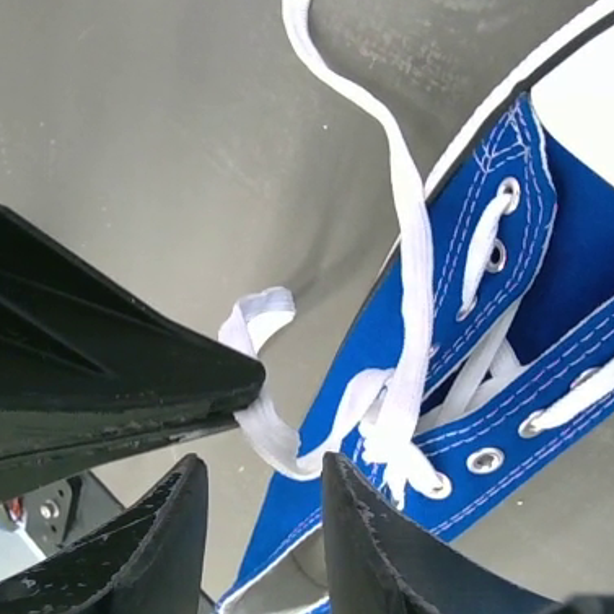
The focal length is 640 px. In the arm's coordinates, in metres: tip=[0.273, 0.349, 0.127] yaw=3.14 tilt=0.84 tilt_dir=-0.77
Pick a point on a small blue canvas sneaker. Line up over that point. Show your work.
Small blue canvas sneaker: at (603, 227)
Where the gripper would land: (365, 408)
Error right in the picture ~ 0.050 m
Error up in the picture ~ 0.053 m
Picture right, in the arm's axes = (cos(yaw), sin(yaw)) = (cos(3.14), sin(3.14)) = (-1.000, 0.002)
Picture up, in the arm's axes = (-sin(yaw), cos(yaw)) = (-0.002, -1.000)
Move = error right * picture right + error up * picture up = 0.050 * (-1.000, 0.002) + 0.053 * (-0.002, -1.000) = (-0.050, -0.053) m
Goal = tip + move = (0.273, 0.349) + (-0.050, -0.053) = (0.223, 0.296) m
Length of the move = sqrt((-0.050)**2 + (-0.053)**2) = 0.073 m
Lined up to begin with (within 0.02 m)? 0.073 >= 0.02, so no
